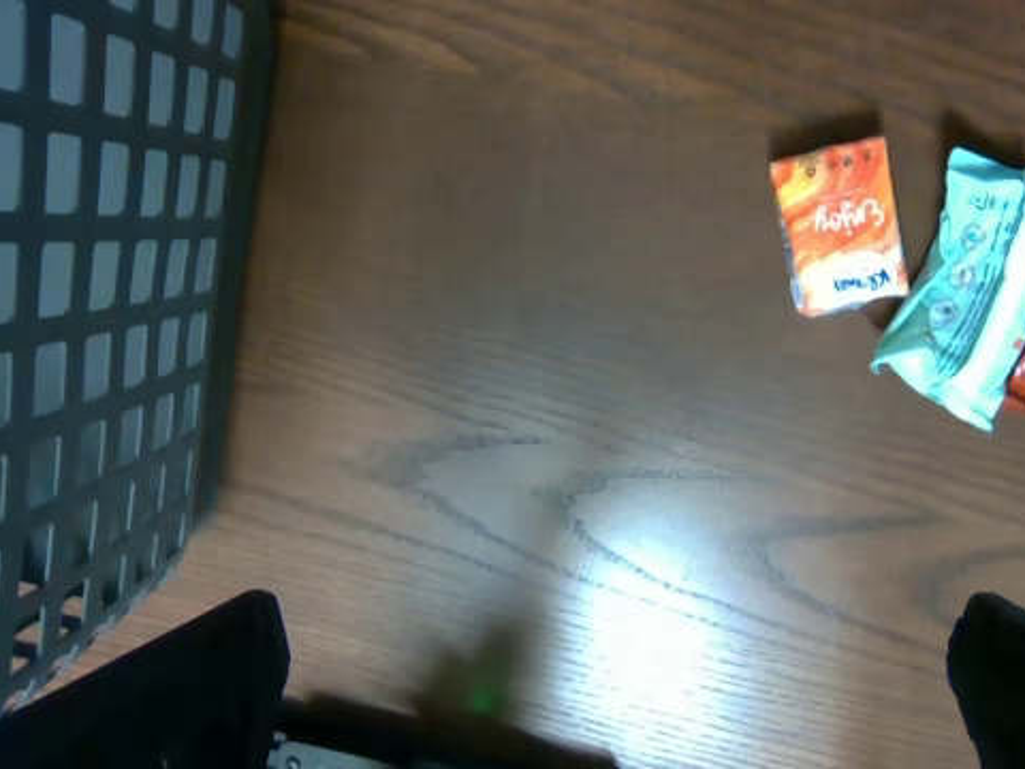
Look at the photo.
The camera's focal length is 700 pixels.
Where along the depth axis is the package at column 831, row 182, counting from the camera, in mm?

313 millimeters

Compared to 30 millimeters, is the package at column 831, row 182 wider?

yes

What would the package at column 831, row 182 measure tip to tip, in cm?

7.3 centimeters

